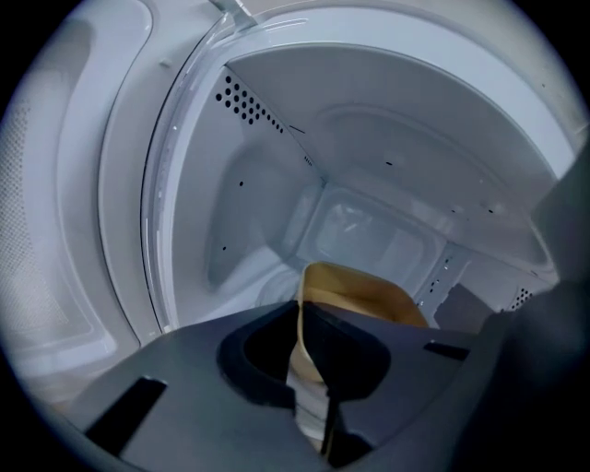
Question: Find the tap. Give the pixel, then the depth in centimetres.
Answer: I can't spot any tap.

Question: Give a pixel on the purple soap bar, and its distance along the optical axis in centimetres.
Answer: This image doesn't seem to have a purple soap bar in it.

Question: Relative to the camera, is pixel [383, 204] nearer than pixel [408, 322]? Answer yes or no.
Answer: No.

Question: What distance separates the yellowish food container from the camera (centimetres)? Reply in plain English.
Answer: Maybe 16.3 centimetres.

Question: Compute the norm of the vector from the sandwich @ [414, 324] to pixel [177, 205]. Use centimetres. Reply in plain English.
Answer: No sandwich in view, so I can't say.

